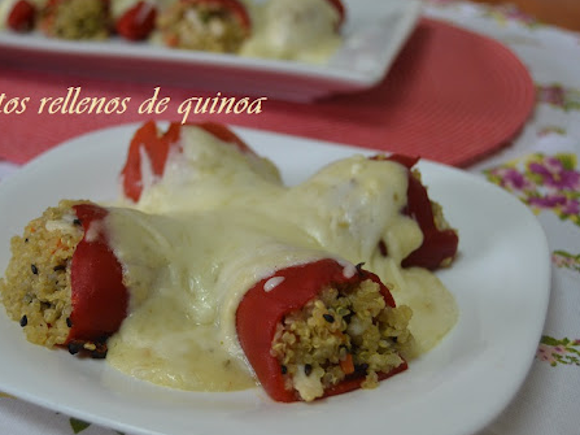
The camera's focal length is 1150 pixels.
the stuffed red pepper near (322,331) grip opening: 5.0 cm.
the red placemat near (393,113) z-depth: 66.5 cm.
